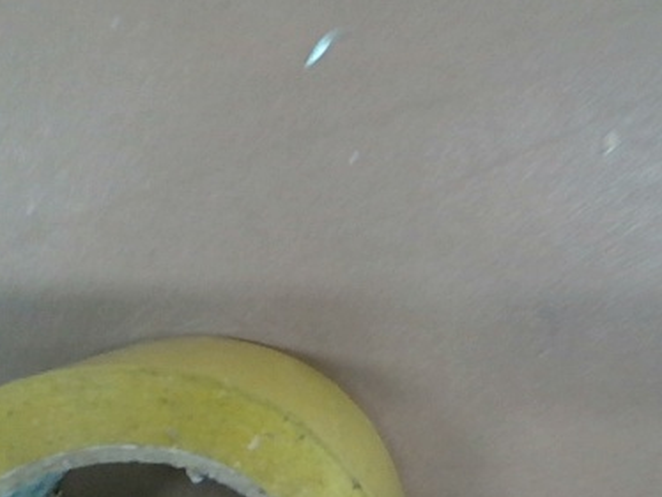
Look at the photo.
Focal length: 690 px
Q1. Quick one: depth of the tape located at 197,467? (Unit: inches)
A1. Around 4.8 in.

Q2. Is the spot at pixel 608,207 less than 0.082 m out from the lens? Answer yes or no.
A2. No

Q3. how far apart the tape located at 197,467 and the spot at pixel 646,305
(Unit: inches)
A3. Just about 4.3 in.

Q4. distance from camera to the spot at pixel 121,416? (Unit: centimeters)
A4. Maybe 12.3 cm.

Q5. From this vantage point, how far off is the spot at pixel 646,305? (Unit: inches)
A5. Somewhere near 6.3 in.

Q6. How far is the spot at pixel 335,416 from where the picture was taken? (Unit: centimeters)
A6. Around 14.2 cm.

